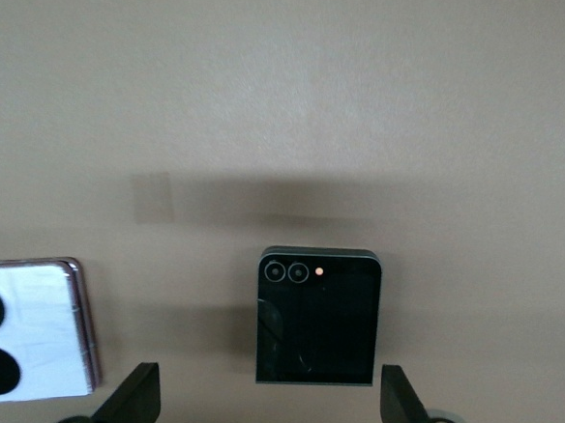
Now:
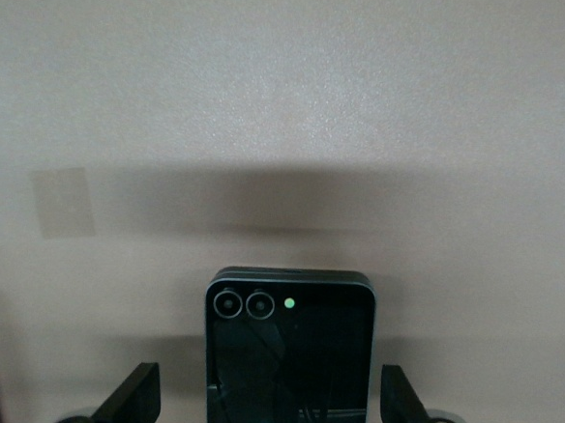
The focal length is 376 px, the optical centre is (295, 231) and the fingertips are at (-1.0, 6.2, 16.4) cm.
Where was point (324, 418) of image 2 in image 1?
[343, 359]
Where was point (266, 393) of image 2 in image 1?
[303, 337]
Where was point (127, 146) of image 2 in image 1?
[200, 156]
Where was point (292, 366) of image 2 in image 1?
[322, 316]
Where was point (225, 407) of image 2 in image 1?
[271, 348]
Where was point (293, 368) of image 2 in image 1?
[323, 318]
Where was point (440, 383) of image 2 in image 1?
[434, 338]
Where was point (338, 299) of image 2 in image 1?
[355, 267]
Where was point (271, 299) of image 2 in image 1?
[306, 268]
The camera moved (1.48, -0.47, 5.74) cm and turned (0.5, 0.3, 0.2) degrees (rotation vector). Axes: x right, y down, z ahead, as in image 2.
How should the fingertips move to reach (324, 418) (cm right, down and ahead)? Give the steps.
In image 1: (343, 359)
Lens distortion: small
With the camera's turn undone = (343, 359) rotated by (-0.5, -0.3, -0.2) degrees = (342, 362)
Parallax in y = 362 - 418 = -56 px
Pixels from centre = 362 - 231 = 131 px
Depth = (focal length * move down - pixels from centre * move ahead) / parallax = (376 * (-0.47) - 131 * 5.74) / (-56) = (-176.72 - 751.94) / (-56) = -928.66 / (-56) = 16.6 cm
Right of the camera = (x - centre x) * depth / focal length = (324 - 295) * 16.6 / 376 = 1.3 cm
Down from the camera = (y - centre y) * depth / focal length = (418 - 231) * 16.6 / 376 = 8.3 cm
Offset = (right, down, depth) - fingertips = (1.3, 8.3, 16.6) - (-1.0, 6.2, 16.4) = (2.3, 2.1, 0.2) cm
Is that point where the fingertips would close? no
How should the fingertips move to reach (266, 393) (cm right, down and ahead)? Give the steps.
In image 1: (303, 337)
Lens distortion: small
With the camera's turn undone = (303, 337) rotated by (-0.5, -0.3, -0.2) degrees = (301, 341)
Parallax in y = 341 - 393 = -52 px
Pixels from centre = 341 - 231 = 110 px
Depth = (focal length * move down - pixels from centre * move ahead) / parallax = (376 * (-0.47) - 110 * 5.74) / (-52) = (-176.72 - 631.4) / (-52) = -808.12 / (-52) = 15.5 cm
Right of the camera = (x - centre x) * depth / focal length = (266 - 295) * 15.5 / 376 = -1.2 cm
Down from the camera = (y - centre y) * depth / focal length = (393 - 231) * 15.5 / 376 = 6.7 cm
Offset = (right, down, depth) - fingertips = (-1.2, 6.7, 15.5) - (-1.0, 6.2, 16.4) = (-0.2, 0.5, -0.9) cm
Is that point where the fingertips would close? yes
